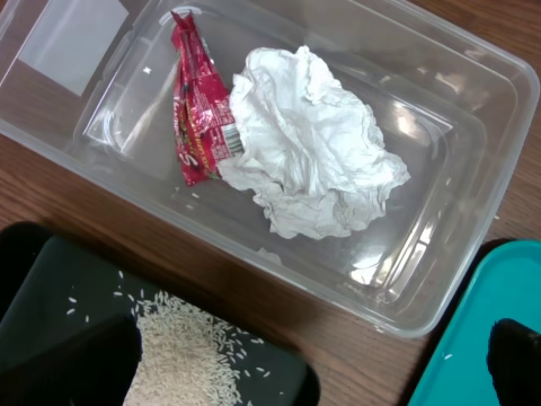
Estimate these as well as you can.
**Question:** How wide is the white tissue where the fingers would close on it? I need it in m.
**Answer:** 0.115 m

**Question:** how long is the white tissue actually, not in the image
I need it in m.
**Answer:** 0.163 m

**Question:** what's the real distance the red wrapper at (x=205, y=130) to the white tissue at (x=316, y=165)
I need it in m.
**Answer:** 0.095 m

